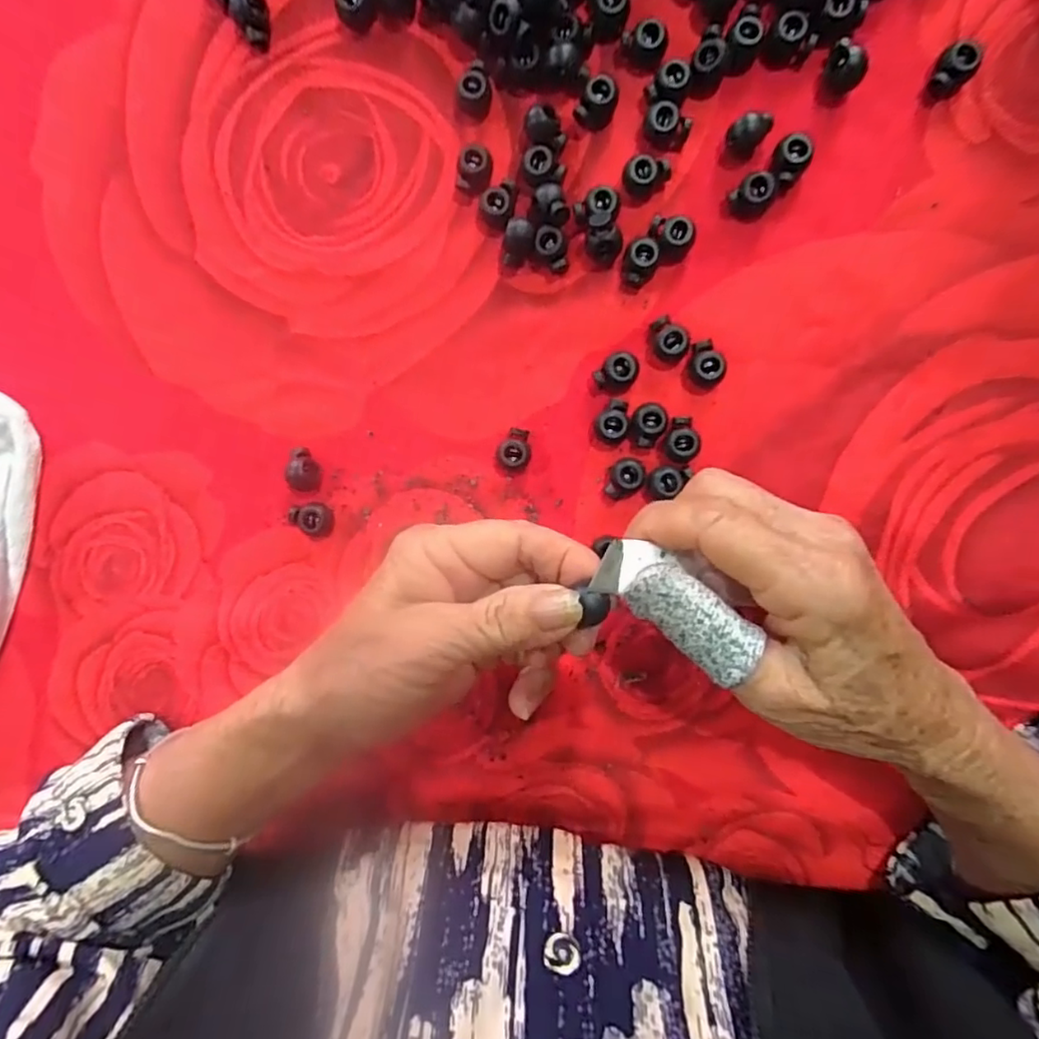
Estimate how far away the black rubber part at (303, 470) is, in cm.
27.4
